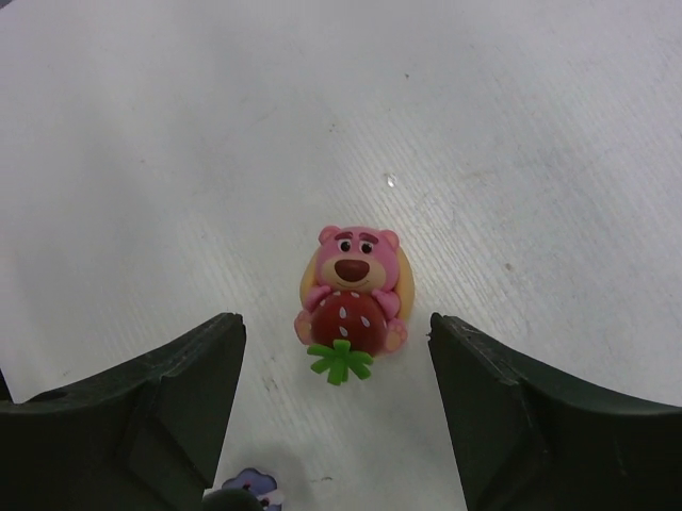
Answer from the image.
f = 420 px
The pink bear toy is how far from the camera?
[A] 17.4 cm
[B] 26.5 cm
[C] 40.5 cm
[A] 17.4 cm

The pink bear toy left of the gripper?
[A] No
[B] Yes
[A] No

